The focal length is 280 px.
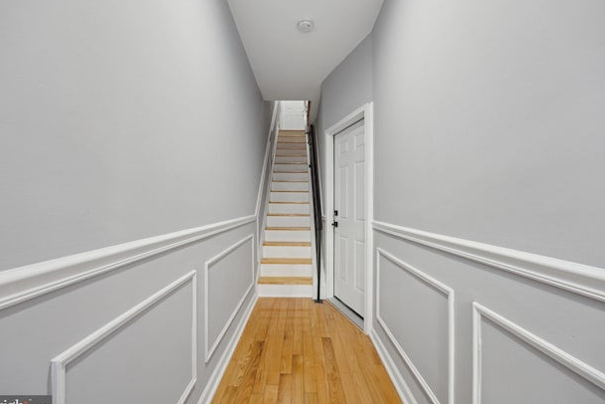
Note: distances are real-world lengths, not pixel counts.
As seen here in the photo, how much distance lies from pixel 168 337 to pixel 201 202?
0.64 meters

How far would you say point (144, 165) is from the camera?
93cm

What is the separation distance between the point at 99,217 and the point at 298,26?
86.4 inches

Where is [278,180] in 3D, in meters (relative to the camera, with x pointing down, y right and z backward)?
(-0.36, -0.42, -4.72)

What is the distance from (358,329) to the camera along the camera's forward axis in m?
2.36

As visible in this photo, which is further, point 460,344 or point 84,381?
point 460,344

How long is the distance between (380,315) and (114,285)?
176 centimetres

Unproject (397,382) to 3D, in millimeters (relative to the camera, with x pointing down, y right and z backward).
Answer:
(1064, 559, -1616)

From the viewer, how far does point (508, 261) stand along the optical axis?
0.78m

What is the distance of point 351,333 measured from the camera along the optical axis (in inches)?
89.9

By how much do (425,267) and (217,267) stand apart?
3.87 ft

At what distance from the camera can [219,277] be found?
68.5 inches

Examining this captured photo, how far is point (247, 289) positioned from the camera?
2.57 metres

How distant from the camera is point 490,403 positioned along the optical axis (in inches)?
34.7

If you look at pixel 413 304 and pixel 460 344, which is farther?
pixel 413 304

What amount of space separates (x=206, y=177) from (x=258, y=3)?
141 cm

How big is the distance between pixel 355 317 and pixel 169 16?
8.23 feet

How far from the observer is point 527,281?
74cm

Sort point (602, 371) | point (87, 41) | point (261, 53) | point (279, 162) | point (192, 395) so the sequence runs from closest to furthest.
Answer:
point (602, 371), point (87, 41), point (192, 395), point (261, 53), point (279, 162)

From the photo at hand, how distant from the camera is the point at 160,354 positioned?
1.02 metres

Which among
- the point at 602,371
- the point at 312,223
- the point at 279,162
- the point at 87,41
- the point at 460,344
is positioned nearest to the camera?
the point at 602,371

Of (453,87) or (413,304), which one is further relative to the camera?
(413,304)

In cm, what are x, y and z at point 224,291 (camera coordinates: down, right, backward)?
(59, -52, -183)
